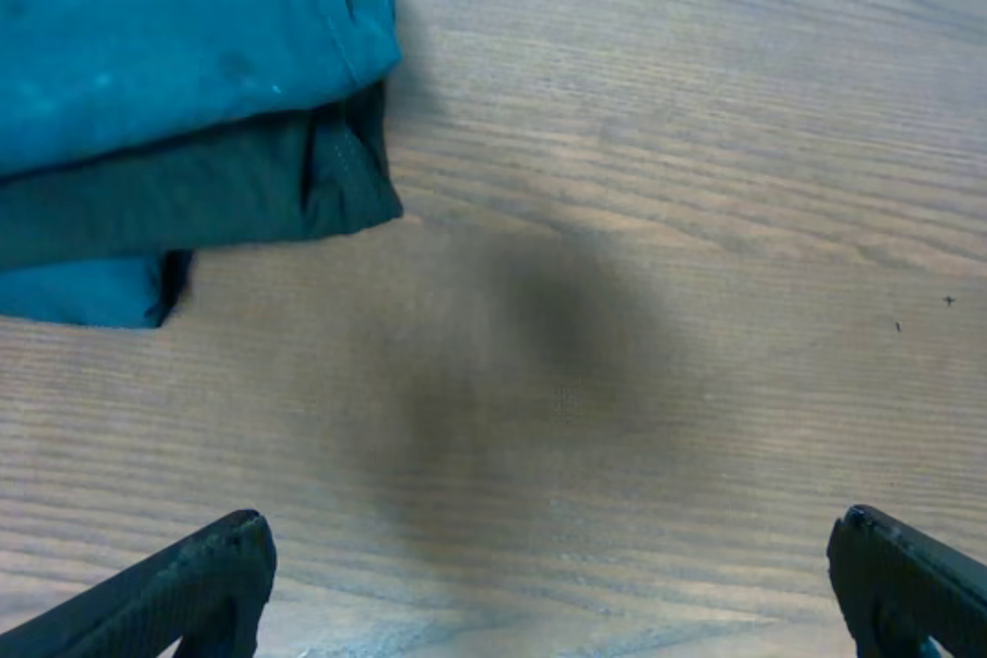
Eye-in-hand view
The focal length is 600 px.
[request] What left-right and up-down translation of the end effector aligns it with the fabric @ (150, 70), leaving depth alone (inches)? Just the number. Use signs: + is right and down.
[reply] [-5.5, -2.5]
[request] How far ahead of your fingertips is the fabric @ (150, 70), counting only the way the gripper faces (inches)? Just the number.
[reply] 6.0
